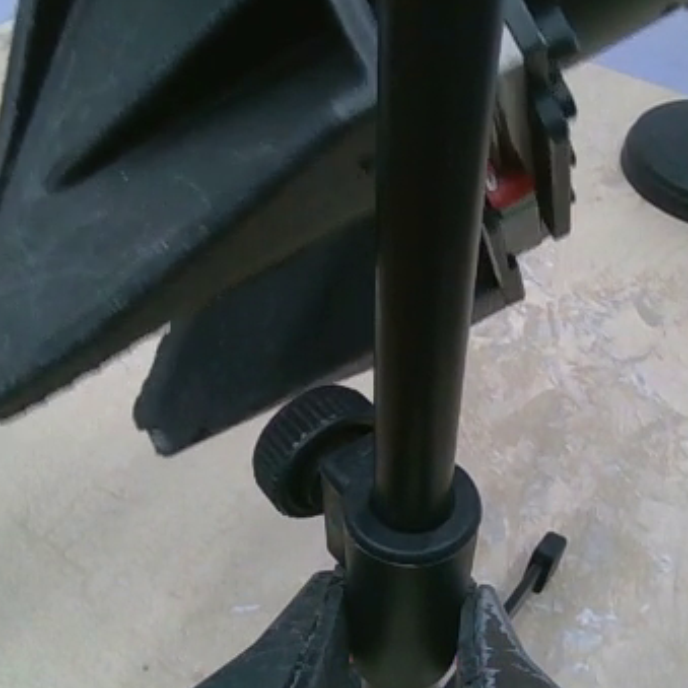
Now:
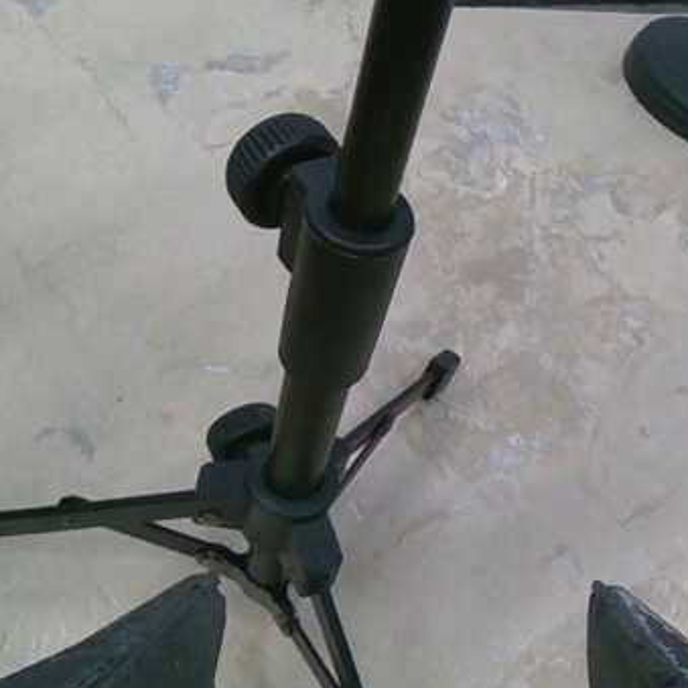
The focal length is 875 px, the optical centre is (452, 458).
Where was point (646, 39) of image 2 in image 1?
[640, 134]
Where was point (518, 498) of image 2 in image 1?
[603, 687]
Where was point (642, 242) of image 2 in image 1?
[682, 352]
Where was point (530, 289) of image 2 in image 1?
[571, 434]
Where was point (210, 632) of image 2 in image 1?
on the gripper
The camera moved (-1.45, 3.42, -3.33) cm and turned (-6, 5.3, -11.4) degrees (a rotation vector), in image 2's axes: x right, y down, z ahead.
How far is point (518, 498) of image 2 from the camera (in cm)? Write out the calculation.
Same point in image 1: (603, 687)
Lens distortion: small
Without the rotation = (603, 687) rotated by (6, -5.3, 11.4) degrees = (481, 607)
Disparity in y = 607 - 498 = 109 px
Pixels from centre = 607 - 458 = 149 px
Depth = (focal length * move down - pixels from centre * move ahead) / disparity = (875 * 3.42 - 149 * (-3.33)) / 109 = (2992.5 - (-496.17)) / 109 = 3488.67 / 109 = 32.0 cm
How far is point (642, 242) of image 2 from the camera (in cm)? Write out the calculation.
Same point in image 1: (682, 352)
Lens distortion: small
Without the rotation = (682, 352) rotated by (6, -5.3, 11.4) degrees = (626, 301)
Disparity in y = 301 - 242 = 59 px
Pixels from centre = 301 - 458 = -157 px
Depth = (focal length * move down - pixels from centre * move ahead) / disparity = (875 * 3.42 - (-157) * (-3.33)) / 59 = (2992.5 - 522.81) / 59 = 2469.69 / 59 = 41.9 cm
